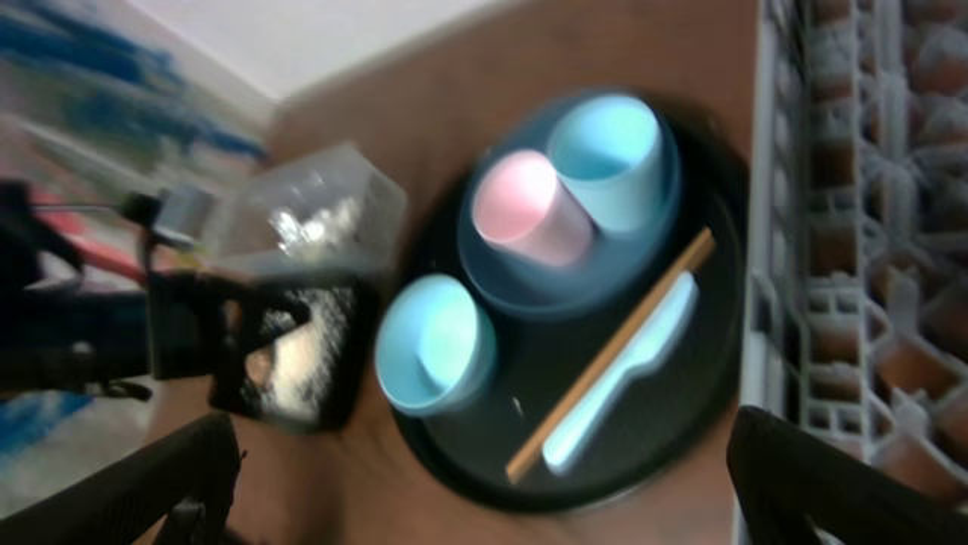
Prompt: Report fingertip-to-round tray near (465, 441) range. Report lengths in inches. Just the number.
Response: 14

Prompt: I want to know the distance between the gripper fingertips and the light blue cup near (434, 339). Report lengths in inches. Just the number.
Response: 16

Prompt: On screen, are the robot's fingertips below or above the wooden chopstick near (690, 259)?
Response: below

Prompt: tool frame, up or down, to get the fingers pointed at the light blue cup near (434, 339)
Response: down

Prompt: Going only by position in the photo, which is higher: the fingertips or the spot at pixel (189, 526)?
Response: the fingertips

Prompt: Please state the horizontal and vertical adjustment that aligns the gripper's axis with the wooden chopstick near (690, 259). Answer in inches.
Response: right: 6, then down: 3

